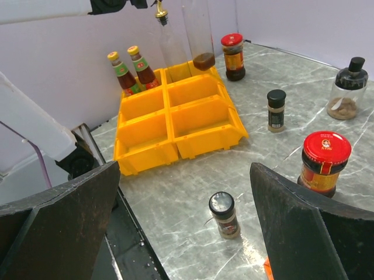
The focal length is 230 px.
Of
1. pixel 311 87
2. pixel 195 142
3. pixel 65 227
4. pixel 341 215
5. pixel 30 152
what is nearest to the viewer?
pixel 341 215

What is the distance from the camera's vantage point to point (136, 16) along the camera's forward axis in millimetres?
713

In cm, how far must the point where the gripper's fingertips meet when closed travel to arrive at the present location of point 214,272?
32.6

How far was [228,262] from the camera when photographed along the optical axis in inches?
15.70

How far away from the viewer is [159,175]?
0.568 m

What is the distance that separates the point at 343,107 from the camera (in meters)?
0.535

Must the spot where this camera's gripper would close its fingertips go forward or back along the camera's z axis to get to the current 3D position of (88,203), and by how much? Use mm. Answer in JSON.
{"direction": "back", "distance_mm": 43}

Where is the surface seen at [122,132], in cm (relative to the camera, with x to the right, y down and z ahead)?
(-18.5, -1.8, 61.7)

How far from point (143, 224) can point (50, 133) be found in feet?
0.856

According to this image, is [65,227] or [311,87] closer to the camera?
[65,227]

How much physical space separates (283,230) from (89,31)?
29.39 inches

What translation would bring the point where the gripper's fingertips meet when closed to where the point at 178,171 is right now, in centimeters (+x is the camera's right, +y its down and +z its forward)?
(-2.8, 6.1, 41.4)

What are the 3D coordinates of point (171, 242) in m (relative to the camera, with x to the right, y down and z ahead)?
(-0.039, 0.203, 0.446)

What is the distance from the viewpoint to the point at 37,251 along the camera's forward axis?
0.073 metres

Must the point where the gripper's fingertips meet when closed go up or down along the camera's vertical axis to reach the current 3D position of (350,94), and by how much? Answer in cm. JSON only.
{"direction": "up", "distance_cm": 11.6}

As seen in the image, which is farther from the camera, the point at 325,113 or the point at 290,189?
the point at 325,113

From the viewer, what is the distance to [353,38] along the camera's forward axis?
24.54 inches

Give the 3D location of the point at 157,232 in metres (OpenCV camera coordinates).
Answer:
(-0.069, 0.190, 0.468)

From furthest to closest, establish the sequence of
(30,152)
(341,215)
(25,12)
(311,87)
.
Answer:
(30,152) → (311,87) → (25,12) → (341,215)

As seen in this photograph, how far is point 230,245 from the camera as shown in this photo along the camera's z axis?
416mm

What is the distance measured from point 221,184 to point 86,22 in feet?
1.911

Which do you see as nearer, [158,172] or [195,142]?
[195,142]

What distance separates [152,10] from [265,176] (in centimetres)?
76.8

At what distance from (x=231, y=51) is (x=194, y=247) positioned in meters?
0.549

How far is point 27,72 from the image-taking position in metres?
0.630

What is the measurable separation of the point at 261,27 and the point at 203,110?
49.3 centimetres

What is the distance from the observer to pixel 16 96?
0.382m
